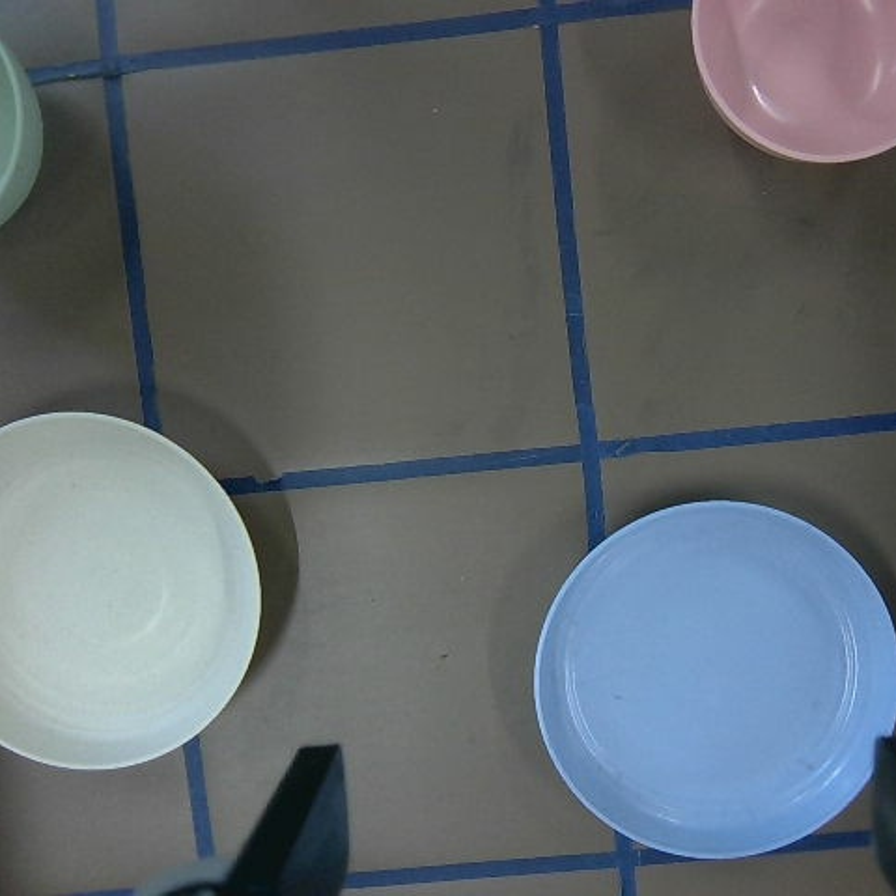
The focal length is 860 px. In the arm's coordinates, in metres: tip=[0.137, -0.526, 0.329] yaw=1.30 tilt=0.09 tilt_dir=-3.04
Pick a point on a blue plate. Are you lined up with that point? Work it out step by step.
Blue plate: at (715, 676)
Going straight down, the gripper lands at: (582, 542)
Error right in the picture ≈ 0.074 m
Error up in the picture ≈ -0.078 m
Picture right, in the arm's axes = (cos(yaw), sin(yaw)) = (cos(1.30), sin(1.30)) = (0.267, 0.964)
Picture up, in the arm's axes = (-sin(yaw), cos(yaw)) = (-0.964, 0.267)
Move = error right × picture right + error up × picture up = 0.074 × (0.267, 0.964) + (-0.078) × (-0.964, 0.267) = (0.095, 0.051) m
New position = tip + move = (0.137, -0.526) + (0.095, 0.051) = (0.232, -0.475) m
Distance to move = √(0.095² + 0.051²) = 0.108 m
Lined up (within 0.02 m)? 0.108 ≥ 0.02, so no
